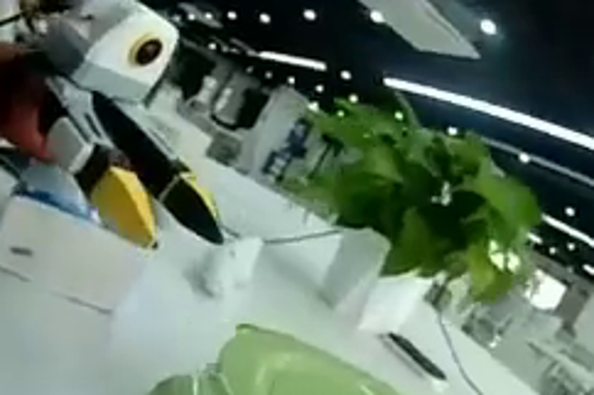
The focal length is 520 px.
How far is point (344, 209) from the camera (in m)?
0.681
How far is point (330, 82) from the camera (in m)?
5.635
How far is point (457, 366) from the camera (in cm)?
88.0
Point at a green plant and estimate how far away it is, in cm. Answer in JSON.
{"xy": [420, 185], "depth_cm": 62.5}
